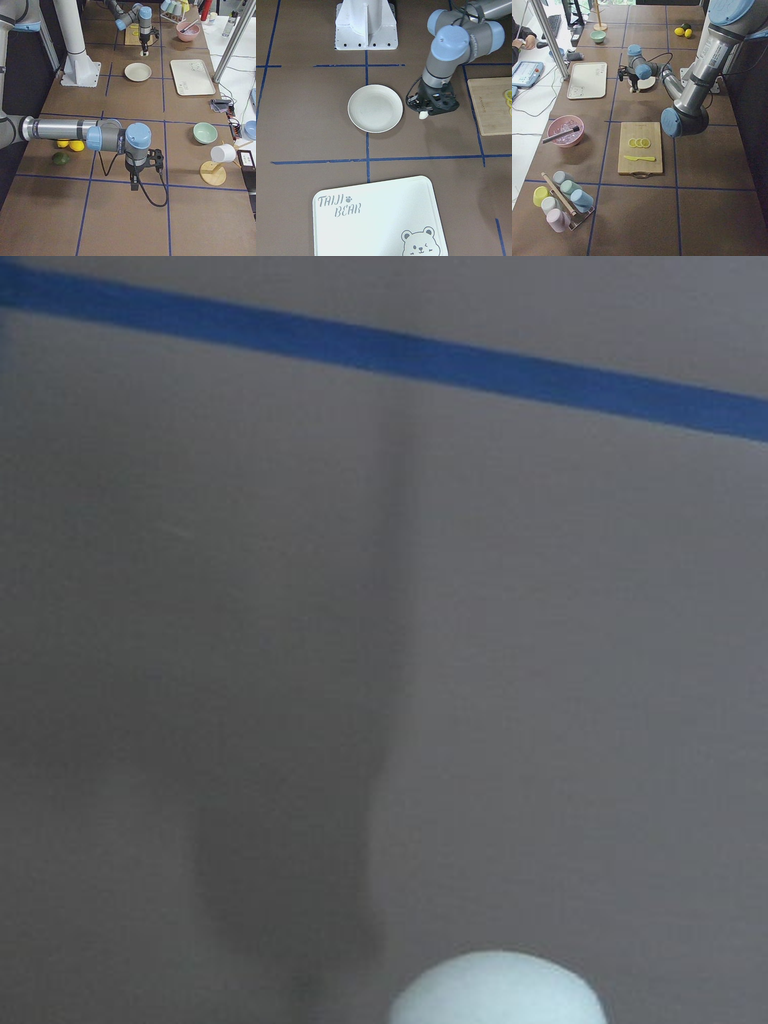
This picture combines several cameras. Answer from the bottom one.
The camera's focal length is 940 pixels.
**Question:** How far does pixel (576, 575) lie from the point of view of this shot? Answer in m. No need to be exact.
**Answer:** 0.22

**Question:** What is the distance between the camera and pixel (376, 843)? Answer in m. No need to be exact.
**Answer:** 0.22

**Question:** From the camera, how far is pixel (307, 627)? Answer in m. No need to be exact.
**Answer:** 0.22

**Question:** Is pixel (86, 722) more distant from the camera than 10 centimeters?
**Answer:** Yes.

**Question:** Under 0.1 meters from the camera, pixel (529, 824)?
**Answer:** No.

